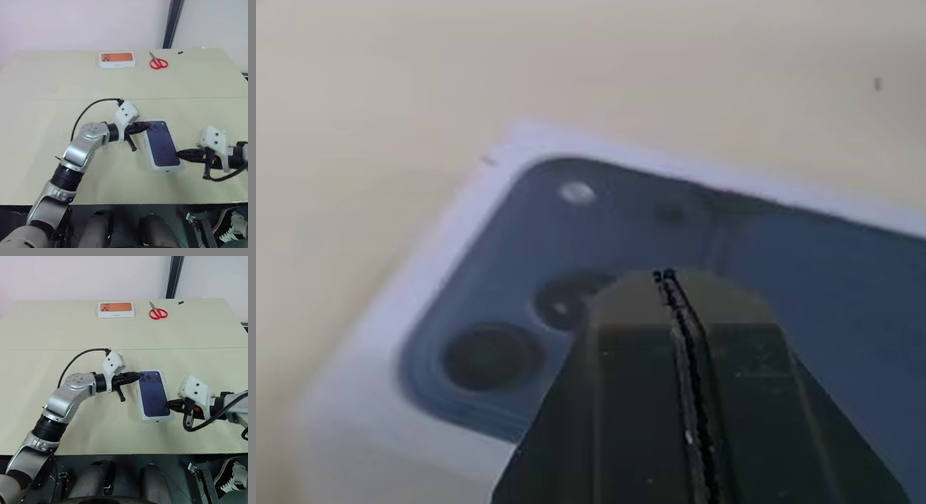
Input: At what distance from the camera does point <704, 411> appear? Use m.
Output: 0.068
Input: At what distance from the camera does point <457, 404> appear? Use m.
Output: 0.131
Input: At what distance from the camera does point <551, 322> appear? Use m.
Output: 0.143
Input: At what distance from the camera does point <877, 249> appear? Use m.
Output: 0.163
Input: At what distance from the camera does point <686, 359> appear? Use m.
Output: 0.073
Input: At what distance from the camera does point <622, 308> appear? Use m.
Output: 0.081
